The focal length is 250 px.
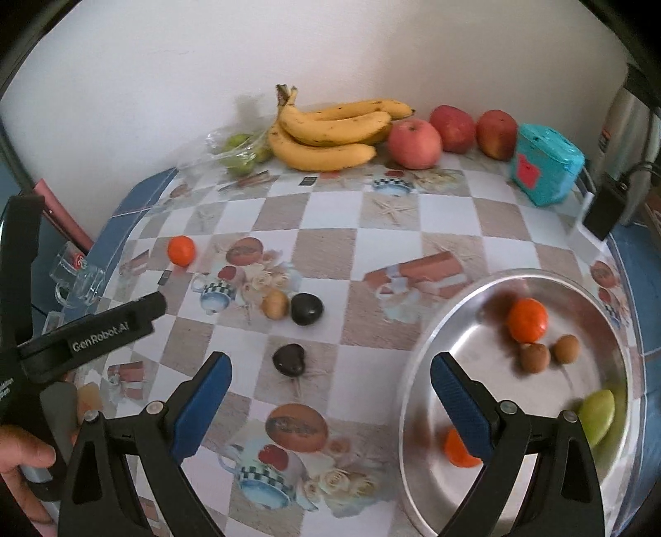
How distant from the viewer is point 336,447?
165 millimetres

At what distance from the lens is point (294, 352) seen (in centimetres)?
19.6

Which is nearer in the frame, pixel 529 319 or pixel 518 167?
pixel 529 319

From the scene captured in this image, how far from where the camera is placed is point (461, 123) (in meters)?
0.269

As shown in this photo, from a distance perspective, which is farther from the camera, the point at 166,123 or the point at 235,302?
the point at 166,123

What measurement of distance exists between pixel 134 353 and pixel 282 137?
0.373 m

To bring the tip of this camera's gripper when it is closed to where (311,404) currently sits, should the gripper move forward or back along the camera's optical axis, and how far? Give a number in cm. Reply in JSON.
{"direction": "forward", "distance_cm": 5.8}

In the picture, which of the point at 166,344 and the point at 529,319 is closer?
the point at 529,319

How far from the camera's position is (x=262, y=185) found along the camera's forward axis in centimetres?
35.1

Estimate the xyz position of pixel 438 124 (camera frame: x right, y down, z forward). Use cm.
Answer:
(15.7, -22.8, 28.6)

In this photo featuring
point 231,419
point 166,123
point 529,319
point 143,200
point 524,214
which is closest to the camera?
point 529,319

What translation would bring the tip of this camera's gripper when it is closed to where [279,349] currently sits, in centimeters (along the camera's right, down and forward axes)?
(-4.2, 1.7, 7.1)

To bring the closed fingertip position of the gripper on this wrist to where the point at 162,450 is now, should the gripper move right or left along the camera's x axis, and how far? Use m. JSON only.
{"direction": "left", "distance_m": 0.046}

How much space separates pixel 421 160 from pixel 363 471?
1.093ft

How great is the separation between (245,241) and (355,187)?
153 mm

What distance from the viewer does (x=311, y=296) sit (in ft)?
0.715

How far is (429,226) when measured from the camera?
0.247 meters

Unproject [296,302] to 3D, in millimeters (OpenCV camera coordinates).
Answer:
(-28, 15, 215)

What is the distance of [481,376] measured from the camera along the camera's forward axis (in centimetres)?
16.5

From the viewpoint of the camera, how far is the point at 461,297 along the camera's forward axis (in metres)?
0.171

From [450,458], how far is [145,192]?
76.7 centimetres

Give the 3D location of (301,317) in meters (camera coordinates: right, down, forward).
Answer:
(-0.023, 0.028, 0.211)

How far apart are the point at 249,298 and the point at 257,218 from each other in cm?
11.5

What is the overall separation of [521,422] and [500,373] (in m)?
0.136

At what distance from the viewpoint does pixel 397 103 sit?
289mm

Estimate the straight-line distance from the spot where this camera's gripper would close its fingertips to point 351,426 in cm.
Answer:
8.6

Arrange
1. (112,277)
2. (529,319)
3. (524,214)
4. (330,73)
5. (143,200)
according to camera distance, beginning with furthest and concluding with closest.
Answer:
1. (143,200)
2. (112,277)
3. (330,73)
4. (524,214)
5. (529,319)
